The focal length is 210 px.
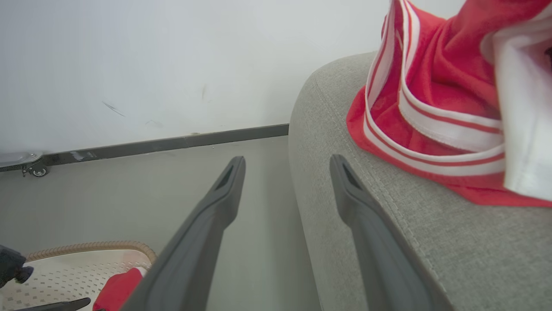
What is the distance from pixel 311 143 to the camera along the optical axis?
288 millimetres

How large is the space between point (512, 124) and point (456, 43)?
0.187ft

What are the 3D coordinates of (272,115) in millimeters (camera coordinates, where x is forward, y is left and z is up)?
(727, 12, 194)

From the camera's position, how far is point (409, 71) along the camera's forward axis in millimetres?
146

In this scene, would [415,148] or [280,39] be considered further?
[280,39]

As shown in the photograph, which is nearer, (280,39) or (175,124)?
(280,39)

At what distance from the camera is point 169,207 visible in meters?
0.61

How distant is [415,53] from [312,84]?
198 mm

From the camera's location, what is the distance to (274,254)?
0.51 m

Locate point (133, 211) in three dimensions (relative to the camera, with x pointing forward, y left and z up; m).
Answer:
(0.609, 0.412, -0.114)

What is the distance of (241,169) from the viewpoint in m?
0.10

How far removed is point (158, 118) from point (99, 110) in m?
0.17

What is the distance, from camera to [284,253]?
1.683 ft

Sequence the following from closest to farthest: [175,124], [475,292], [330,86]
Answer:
[475,292] → [330,86] → [175,124]

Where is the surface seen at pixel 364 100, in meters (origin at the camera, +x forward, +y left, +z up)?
(0.198, -0.082, 0.067)

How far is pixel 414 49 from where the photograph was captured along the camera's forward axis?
0.14 meters

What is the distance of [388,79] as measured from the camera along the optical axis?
0.18 meters

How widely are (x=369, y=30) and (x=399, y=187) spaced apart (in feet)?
1.88

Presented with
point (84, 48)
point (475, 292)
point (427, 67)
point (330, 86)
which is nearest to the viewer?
point (475, 292)

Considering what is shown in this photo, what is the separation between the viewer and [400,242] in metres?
0.07

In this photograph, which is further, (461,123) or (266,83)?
(266,83)

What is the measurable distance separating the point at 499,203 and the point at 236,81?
2.066 ft

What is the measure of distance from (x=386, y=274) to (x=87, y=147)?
0.97m
